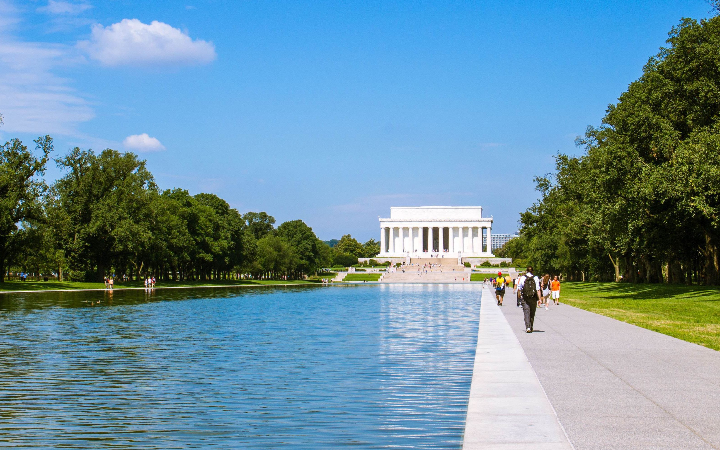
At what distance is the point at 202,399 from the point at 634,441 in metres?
7.20

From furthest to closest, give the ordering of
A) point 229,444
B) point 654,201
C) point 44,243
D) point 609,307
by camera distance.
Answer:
point 44,243 → point 654,201 → point 609,307 → point 229,444

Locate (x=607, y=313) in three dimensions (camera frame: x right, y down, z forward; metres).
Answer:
(9.22, 3.31, 30.82)

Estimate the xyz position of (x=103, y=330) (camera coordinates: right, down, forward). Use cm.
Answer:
(-839, 345, 2679)

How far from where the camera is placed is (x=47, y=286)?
72.5 metres

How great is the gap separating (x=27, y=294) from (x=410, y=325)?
136ft

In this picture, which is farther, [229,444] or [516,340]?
[516,340]

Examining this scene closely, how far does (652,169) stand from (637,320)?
18.6 metres

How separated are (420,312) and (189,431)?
2791 centimetres

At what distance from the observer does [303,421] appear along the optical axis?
1116 centimetres

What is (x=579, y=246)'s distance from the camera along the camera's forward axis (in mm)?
75814

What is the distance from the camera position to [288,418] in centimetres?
1140

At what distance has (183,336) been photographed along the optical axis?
24.7 metres

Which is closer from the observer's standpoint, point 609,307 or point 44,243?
point 609,307

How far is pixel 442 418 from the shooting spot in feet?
37.3

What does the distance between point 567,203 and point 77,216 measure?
155ft

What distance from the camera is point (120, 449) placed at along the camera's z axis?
9.58m

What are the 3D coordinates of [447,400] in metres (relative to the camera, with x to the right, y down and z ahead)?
(1.36, 2.72, 12.79)

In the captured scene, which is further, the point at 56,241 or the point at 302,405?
the point at 56,241

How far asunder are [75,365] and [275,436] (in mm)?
8873

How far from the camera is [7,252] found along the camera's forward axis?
71.3 metres

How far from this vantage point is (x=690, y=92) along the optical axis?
4611cm

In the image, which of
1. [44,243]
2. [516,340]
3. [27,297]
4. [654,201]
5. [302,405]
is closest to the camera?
[302,405]
